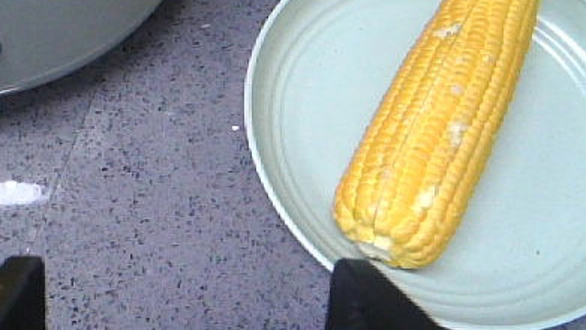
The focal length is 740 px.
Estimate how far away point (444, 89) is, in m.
0.33
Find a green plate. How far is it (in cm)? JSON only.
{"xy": [567, 221], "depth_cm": 34.7}
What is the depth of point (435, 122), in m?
0.32
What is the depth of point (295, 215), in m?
0.33
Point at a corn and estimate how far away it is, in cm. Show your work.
Position in the image: (406, 186)
Opposite edges: (400, 68), (502, 119)
Size in the image = √((502 − 400)² + (119 − 68)²) = 114 px
Real size ≈ 4.9 cm
Depth = focal length × real size ÷ size in the image = 740 × 4.9 ÷ 114 = 31.8 cm
